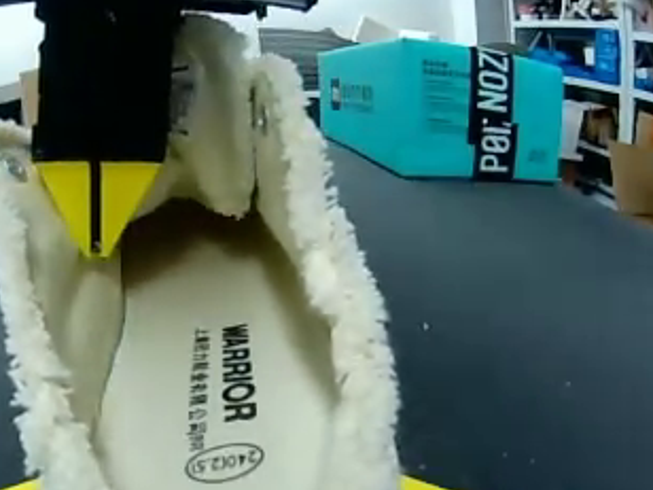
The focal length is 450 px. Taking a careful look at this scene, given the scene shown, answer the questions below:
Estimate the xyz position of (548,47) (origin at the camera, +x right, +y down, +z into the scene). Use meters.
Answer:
(1.891, -1.631, 3.084)

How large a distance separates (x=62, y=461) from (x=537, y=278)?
252 mm

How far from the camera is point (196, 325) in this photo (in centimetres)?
12.8

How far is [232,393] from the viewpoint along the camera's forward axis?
0.337 ft

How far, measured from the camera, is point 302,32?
284.8 cm

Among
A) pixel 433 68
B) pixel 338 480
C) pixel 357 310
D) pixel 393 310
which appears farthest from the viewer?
pixel 433 68

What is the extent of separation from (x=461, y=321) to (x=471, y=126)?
0.32 m

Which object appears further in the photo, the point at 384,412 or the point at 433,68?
the point at 433,68

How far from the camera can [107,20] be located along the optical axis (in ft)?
0.38

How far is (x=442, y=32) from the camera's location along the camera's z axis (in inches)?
135.09

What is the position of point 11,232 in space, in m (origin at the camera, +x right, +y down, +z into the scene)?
(-0.076, -0.006, 0.090)

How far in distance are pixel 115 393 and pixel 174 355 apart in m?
0.02

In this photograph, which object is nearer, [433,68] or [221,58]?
[221,58]

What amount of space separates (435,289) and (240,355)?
0.442 ft

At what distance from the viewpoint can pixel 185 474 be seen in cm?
7.8

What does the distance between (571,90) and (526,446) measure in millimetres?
2865

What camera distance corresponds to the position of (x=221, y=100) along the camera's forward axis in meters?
0.14

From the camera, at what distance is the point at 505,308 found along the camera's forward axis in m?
0.21

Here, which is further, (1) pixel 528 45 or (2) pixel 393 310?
(1) pixel 528 45

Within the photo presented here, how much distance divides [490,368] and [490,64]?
38.3cm

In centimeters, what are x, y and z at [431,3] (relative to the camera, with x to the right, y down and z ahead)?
(98.6, -202.5, 330.5)

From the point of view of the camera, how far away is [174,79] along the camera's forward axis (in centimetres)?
14.0

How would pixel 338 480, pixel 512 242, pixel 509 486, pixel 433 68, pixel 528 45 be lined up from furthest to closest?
pixel 528 45, pixel 433 68, pixel 512 242, pixel 509 486, pixel 338 480
